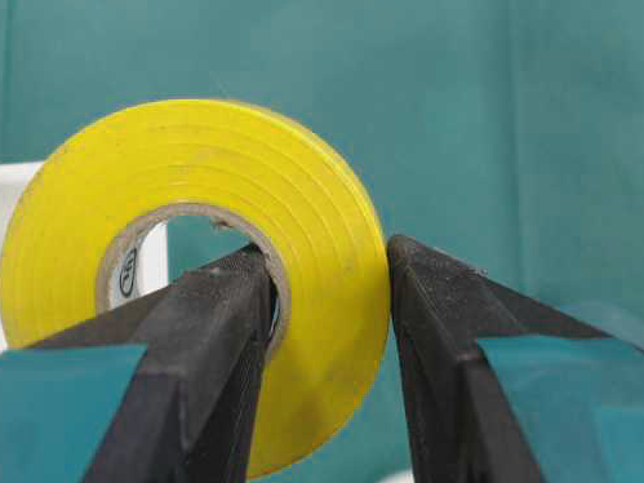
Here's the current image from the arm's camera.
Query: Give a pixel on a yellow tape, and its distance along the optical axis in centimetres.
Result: column 331, row 256, 14.9 centimetres
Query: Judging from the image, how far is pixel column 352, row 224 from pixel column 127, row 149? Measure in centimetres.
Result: 4.2 centimetres.
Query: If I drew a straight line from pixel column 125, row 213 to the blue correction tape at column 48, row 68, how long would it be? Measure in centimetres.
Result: Not in the image.
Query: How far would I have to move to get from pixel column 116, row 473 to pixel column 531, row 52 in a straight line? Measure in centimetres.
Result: 35.9 centimetres.
